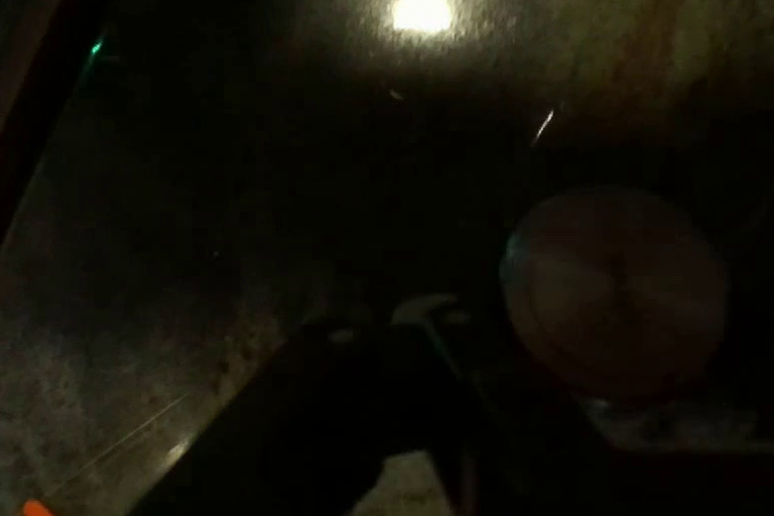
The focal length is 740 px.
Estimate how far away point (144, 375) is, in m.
0.420
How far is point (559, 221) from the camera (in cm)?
15.1
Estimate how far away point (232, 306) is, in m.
0.406
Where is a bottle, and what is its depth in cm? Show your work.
Location: (616, 291)
Edges: (518, 224), (712, 357)
Span in pixels = sqrt((712 - 518)^2 + (357 - 224)^2) = 235 px
Real span: about 4.5 cm
Distance from the camera = focal length * real span / span in pixels = 740 * 4.5 / 235 = 14.2 cm
